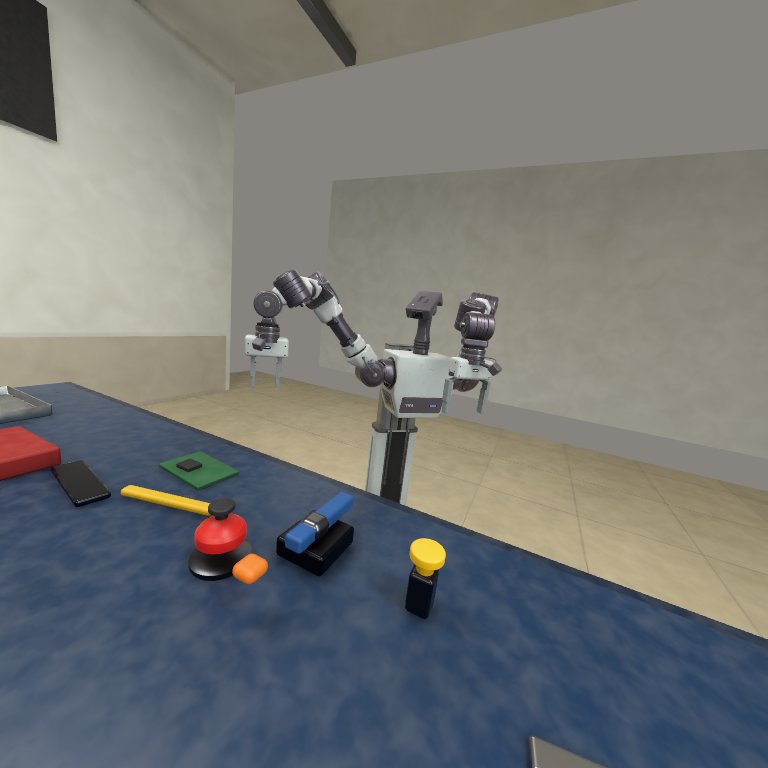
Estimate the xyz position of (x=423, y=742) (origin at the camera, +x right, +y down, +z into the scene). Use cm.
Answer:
(5.4, 49.1, 45.1)

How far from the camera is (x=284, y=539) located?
73.8 centimetres

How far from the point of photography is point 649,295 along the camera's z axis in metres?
5.216

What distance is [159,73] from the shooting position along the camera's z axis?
140.91 inches

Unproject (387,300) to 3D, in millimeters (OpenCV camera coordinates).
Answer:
(76, -1813, 7162)

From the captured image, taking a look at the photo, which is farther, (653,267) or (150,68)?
(653,267)

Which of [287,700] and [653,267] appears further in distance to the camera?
[653,267]

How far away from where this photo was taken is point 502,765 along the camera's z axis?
43.7 centimetres

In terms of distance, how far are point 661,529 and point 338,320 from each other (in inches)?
124.01

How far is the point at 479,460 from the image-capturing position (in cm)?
359.2

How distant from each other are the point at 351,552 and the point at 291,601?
182 millimetres

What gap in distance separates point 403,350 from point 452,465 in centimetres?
230.5

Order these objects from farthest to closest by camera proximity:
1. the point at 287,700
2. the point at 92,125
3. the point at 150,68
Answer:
1. the point at 150,68
2. the point at 92,125
3. the point at 287,700

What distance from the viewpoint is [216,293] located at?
4.681 metres

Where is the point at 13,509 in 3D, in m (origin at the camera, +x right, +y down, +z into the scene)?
(-0.901, 0.305, 0.803)

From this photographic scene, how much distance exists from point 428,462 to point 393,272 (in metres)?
4.828

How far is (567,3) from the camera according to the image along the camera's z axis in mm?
2809

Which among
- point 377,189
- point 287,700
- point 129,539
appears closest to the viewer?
point 287,700

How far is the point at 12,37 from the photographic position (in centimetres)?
262.4

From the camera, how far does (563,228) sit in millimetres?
5591

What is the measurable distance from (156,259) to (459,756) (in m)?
4.864

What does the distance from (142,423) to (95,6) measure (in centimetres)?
432.1

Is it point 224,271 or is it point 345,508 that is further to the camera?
point 224,271
